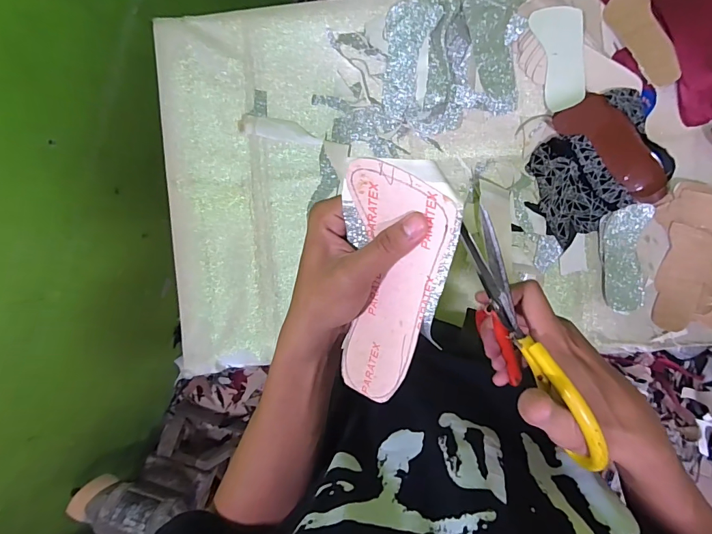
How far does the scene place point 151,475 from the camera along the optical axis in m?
1.170

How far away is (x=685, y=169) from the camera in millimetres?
600

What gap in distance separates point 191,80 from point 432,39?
0.409 m

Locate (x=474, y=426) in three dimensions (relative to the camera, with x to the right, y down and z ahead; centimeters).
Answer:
(9.7, 12.9, 31.6)

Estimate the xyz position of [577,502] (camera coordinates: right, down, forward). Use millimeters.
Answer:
(157, 167, 270)

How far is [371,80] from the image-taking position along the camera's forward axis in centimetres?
66.8

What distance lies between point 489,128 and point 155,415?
147.4 centimetres

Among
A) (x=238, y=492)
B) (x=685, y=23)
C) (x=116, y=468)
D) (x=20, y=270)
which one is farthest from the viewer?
(x=116, y=468)

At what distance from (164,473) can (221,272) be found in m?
0.794

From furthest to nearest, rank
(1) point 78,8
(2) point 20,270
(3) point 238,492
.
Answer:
1. (2) point 20,270
2. (1) point 78,8
3. (3) point 238,492

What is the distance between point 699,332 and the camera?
59.2 centimetres

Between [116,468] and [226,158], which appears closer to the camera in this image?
[226,158]

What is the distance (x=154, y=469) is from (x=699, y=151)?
4.796 ft

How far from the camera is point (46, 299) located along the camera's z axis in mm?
928

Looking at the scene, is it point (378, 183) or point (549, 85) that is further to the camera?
point (549, 85)

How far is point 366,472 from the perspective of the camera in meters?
0.313

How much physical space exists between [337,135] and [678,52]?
21.32 inches

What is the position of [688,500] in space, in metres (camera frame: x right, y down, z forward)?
(0.237, 0.166, 0.262)

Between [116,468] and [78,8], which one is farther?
[116,468]

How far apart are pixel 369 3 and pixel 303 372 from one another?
0.614m

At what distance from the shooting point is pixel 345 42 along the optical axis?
2.205 ft

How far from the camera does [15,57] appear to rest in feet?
2.328

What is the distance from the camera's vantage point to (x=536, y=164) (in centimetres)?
62.1
